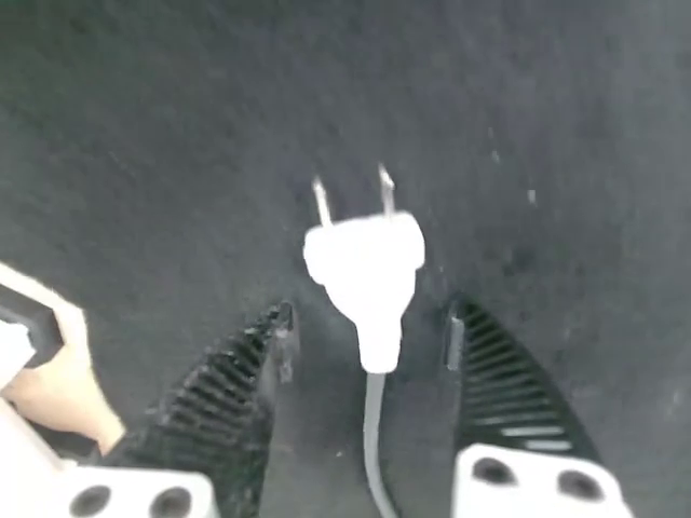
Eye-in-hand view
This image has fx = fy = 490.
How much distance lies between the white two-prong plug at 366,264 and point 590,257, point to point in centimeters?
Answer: About 5 centimeters.
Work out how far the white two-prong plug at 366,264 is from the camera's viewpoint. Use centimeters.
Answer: Depth: 11 centimeters.
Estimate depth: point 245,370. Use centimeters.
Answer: Roughly 10 centimeters.
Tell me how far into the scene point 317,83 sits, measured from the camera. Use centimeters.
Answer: Looks like 10 centimeters.
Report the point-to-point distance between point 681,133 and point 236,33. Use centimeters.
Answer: 9 centimeters
